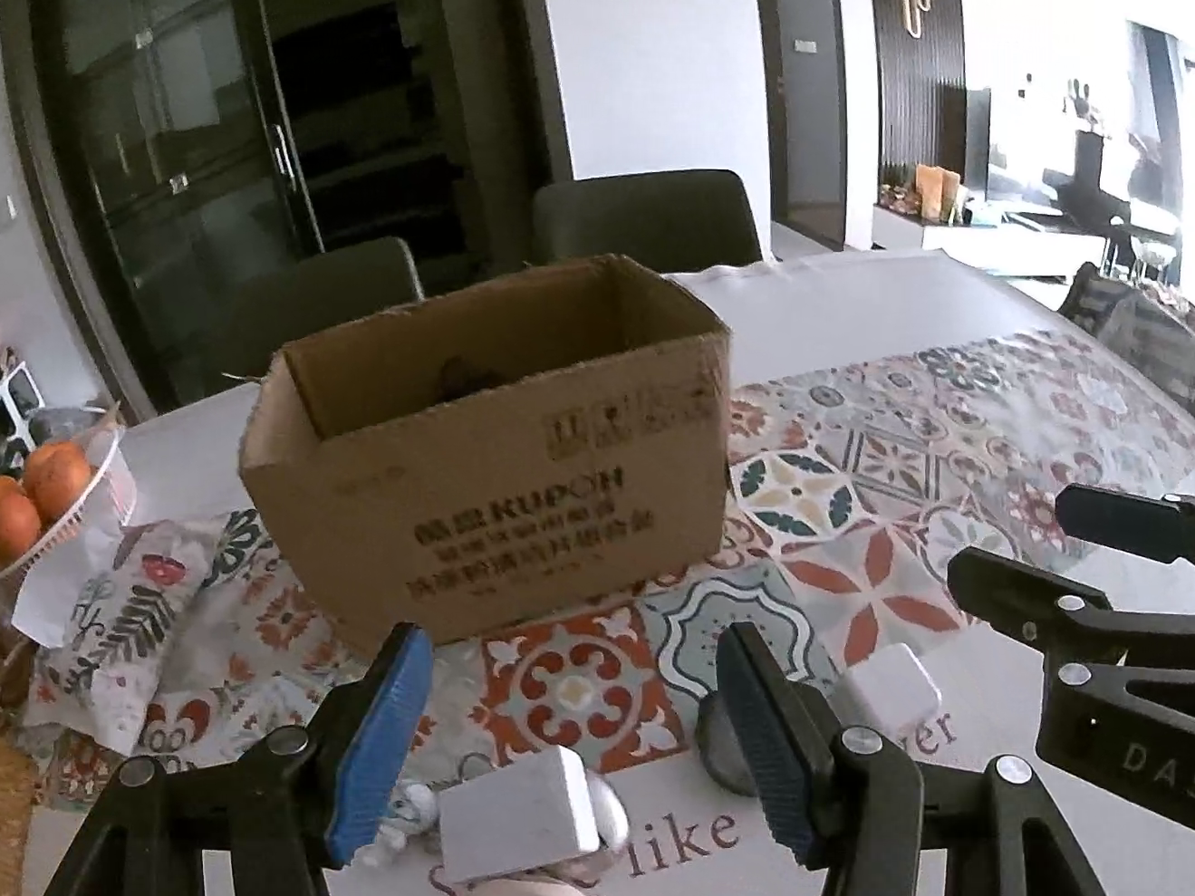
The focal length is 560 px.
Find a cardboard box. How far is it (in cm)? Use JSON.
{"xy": [522, 498], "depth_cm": 25.9}
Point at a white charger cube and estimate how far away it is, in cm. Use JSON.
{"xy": [526, 813], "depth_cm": 20.2}
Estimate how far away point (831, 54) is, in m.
2.241
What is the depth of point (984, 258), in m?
2.049
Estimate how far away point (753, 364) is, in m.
0.507
